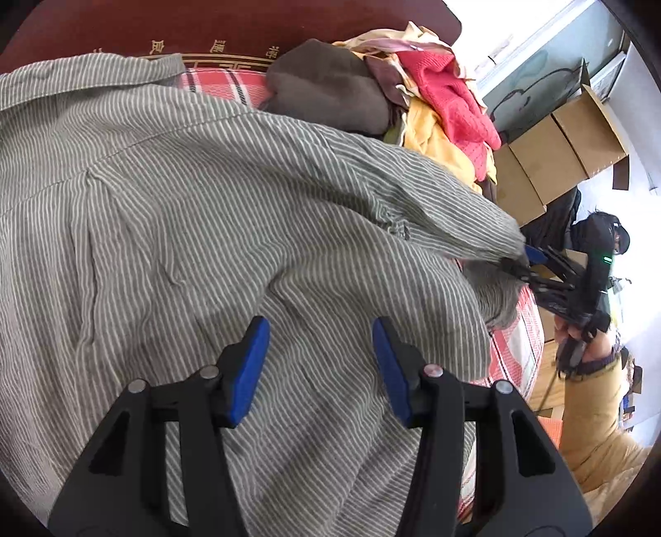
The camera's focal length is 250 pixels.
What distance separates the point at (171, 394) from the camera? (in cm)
~6.6 centimetres

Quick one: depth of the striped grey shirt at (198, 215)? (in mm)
~138 millimetres

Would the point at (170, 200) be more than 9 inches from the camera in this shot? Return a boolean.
false

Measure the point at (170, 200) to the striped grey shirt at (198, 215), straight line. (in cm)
~2.2 centimetres

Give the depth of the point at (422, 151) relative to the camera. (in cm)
~24.6 centimetres

